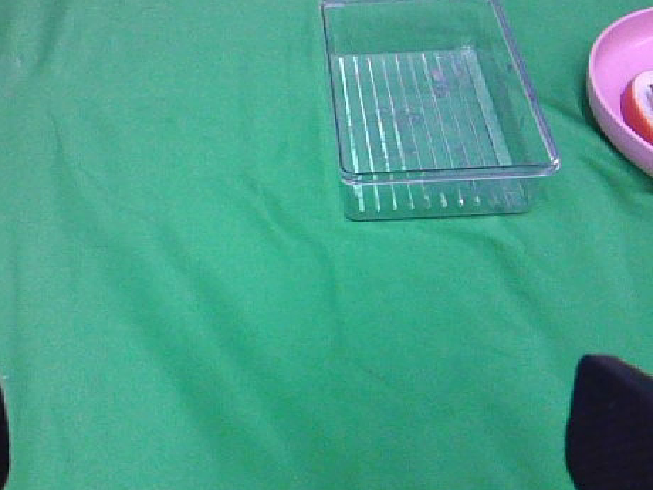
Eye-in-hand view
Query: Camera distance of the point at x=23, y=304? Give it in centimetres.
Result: It's about 41.6 centimetres away.
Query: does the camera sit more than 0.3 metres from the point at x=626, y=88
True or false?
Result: True.
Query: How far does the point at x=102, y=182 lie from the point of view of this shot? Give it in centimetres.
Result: The camera is 47.7 centimetres from the point at x=102, y=182.
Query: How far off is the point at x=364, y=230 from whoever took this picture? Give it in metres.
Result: About 0.456 metres from the camera.
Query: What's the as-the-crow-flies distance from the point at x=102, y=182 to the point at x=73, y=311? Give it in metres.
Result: They're about 0.105 metres apart.
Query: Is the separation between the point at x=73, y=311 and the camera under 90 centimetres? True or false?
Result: True.
